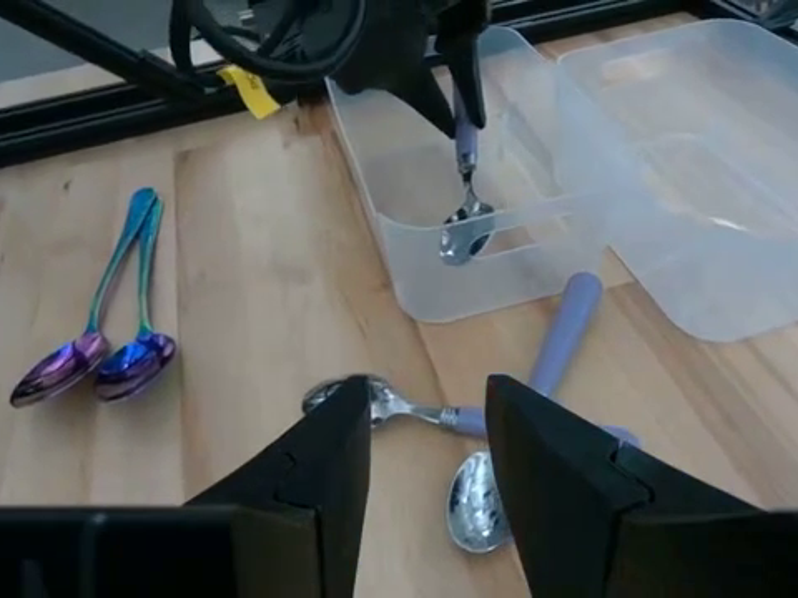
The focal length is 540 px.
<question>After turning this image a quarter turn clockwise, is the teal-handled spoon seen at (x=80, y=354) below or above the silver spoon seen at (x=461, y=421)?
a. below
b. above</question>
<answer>b</answer>
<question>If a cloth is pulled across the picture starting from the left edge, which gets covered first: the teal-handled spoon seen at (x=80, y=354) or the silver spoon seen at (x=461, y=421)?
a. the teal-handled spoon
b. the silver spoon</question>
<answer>a</answer>
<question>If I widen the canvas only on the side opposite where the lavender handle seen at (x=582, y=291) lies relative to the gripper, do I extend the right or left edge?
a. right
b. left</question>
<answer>b</answer>
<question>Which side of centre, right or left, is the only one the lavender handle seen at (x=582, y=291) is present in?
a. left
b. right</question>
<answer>b</answer>
